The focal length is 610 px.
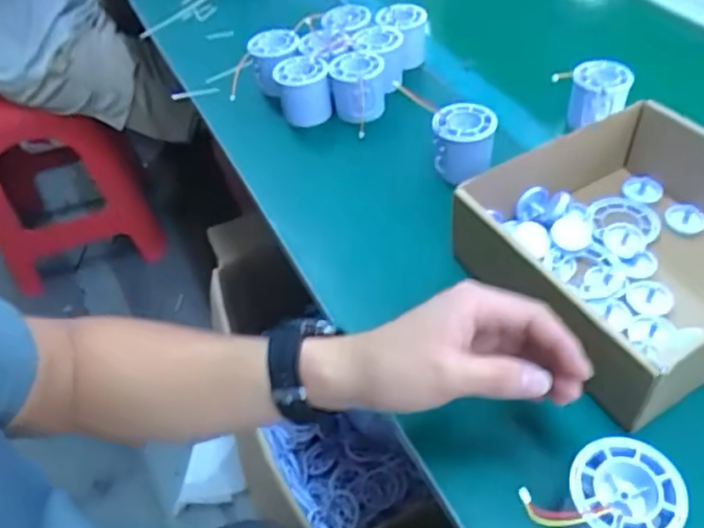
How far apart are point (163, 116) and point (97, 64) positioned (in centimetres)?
14.5

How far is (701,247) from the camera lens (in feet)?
1.57

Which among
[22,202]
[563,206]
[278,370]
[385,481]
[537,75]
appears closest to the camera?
[278,370]

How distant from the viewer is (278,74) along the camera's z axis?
603 millimetres

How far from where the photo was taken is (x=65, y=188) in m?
1.64

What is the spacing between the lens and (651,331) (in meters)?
0.41

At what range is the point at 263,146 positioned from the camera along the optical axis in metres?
0.62

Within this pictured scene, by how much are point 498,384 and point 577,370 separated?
4.3cm

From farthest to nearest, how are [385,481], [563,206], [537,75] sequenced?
[537,75] > [385,481] > [563,206]

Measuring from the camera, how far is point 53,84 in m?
1.12

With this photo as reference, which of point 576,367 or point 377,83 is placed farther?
point 377,83

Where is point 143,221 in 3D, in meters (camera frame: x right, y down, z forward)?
(-0.480, -0.097, 1.420)

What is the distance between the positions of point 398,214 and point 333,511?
18.83 inches

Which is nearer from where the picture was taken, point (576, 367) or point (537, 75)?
point (576, 367)

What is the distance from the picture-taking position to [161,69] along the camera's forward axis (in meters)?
1.09

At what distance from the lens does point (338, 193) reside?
59.6 cm

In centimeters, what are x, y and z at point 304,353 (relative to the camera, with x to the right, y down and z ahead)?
(-2.8, 5.3, 35.9)

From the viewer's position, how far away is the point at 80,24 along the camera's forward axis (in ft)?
3.75

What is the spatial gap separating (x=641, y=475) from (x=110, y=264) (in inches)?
53.83

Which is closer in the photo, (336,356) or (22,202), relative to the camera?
(336,356)

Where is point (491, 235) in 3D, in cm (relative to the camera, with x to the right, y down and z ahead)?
(9.6, -2.0, 41.4)

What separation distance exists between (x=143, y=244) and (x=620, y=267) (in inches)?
47.27

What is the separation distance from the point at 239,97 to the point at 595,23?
0.67 meters
